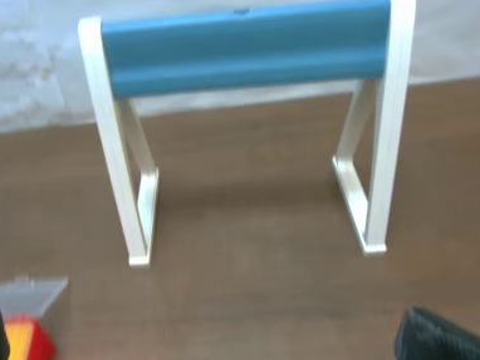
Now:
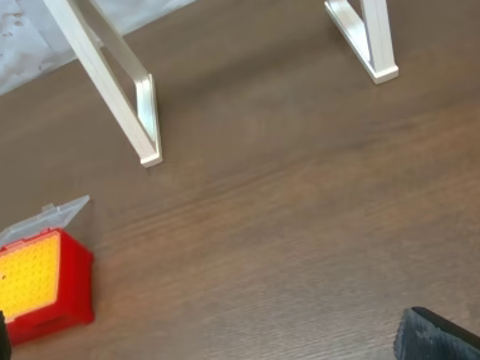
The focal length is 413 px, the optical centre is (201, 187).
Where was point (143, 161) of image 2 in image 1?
[132, 261]
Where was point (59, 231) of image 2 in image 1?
[33, 322]
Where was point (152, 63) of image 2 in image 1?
[161, 156]
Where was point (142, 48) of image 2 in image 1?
[156, 138]
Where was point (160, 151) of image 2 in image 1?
[150, 255]
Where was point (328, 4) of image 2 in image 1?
[335, 159]
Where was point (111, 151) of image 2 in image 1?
[100, 236]
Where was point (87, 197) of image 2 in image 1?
[65, 280]
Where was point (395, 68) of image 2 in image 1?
[383, 247]
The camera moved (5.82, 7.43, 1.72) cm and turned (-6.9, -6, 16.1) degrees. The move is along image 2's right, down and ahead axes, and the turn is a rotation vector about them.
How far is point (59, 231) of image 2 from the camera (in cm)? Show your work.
Same point in image 1: (33, 322)
Lens distortion: small
Corrected for the turn = (33, 322) rotated by (6.9, 6, -16.1) degrees = (120, 298)
Shift in y = 298 - 231 = 67 px
Pixels from centre = 298 - 187 = 111 px
Depth = (focal length · move down - pixels from centre · move ahead) / shift = (413 · 7.43 - 111 · 1.72) / 67 = (3068.59 - 190.92) / 67 = 2877.67 / 67 = 43.0 cm
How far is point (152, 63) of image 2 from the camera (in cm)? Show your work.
Same point in image 1: (161, 156)
Lens distortion: small
Corrected for the turn = (161, 156) rotated by (6.9, 6, -16.1) degrees = (190, 113)
Shift in y = 113 - 63 = 50 px
Pixels from centre = 113 - 187 = -74 px
Depth = (focal length · move down - pixels from centre · move ahead) / shift = (413 · 7.43 - (-74) · 1.72) / 50 = (3068.59 - (-127.28)) / 50 = 3195.87 / 50 = 63.9 cm
